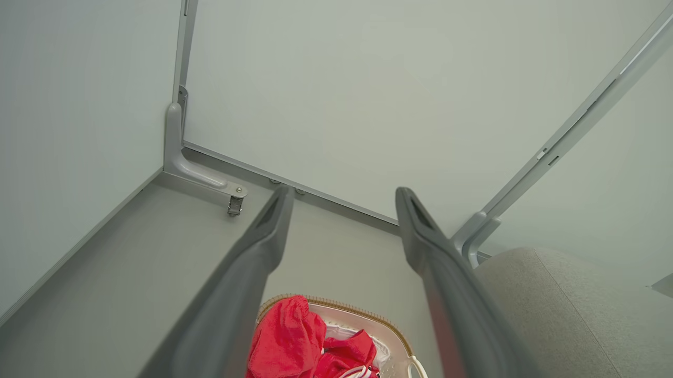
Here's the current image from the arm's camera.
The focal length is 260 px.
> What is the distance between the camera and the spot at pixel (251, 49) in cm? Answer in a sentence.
It's about 60.2cm away.
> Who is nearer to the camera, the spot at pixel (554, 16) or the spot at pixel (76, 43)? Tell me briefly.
The spot at pixel (76, 43).
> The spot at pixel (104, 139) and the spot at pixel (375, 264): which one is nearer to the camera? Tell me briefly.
the spot at pixel (104, 139)
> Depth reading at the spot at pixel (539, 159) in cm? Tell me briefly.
75.3cm, roughly.
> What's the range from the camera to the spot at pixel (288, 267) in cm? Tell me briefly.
Somewhere near 66.2cm.
